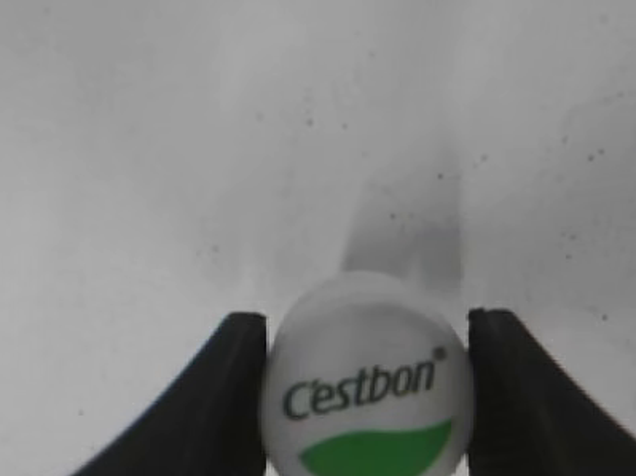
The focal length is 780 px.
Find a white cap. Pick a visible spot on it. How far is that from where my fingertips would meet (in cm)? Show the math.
Where the fingertips would meet: at (370, 372), depth: about 12.1 cm
White cap: at (367, 398), depth: about 10.4 cm
Forward = object depth - fingertip depth = 10.4 - 12.1 = -1.7 cm
Right of the fingertips: about 0.0 cm
Down from the fingertips: about 0.0 cm
Straight-line distance = sqrt(forward^2 + right^2 + down^2) = sqrt((-1.7)^2 + 0.0^2 + 0.0^2) = 1.7 cm
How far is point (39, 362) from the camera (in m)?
0.128
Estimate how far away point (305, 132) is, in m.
0.118
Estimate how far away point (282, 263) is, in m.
0.123
